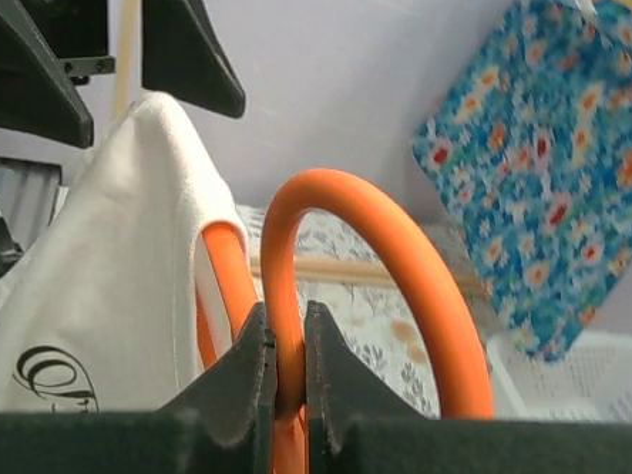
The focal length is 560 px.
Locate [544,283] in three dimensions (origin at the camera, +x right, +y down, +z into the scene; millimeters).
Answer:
(239, 49, 590)

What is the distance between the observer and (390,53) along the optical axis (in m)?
0.805

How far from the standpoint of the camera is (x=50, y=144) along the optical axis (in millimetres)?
775

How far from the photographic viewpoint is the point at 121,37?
27.17 inches

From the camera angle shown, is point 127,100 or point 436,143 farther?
point 436,143

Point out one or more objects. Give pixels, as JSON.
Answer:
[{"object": "orange hanger", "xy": [406, 244]}]

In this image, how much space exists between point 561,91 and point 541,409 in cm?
39.4

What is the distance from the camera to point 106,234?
22.8 centimetres

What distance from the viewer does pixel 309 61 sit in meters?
0.787

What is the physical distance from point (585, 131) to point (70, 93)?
1.751 ft

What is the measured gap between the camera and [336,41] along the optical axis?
0.776 metres

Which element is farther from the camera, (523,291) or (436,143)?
(436,143)

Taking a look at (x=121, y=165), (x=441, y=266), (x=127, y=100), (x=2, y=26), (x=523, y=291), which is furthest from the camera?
(x=127, y=100)

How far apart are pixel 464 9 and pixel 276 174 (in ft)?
1.195

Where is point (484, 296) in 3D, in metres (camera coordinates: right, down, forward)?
(0.260, 0.092, 0.869)

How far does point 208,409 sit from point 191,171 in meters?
0.123

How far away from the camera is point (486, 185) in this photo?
757 mm

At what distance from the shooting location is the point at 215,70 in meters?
0.273
